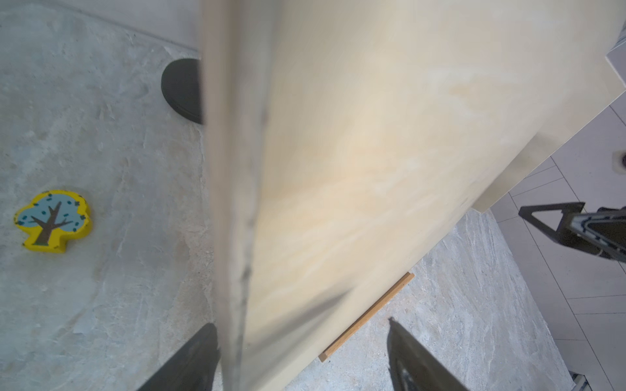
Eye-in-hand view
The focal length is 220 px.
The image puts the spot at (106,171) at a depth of 248 mm.
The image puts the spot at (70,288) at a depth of 199 mm.
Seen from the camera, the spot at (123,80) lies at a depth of 298 mm.
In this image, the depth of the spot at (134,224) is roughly 241 mm.
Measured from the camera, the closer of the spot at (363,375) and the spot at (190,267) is the spot at (190,267).
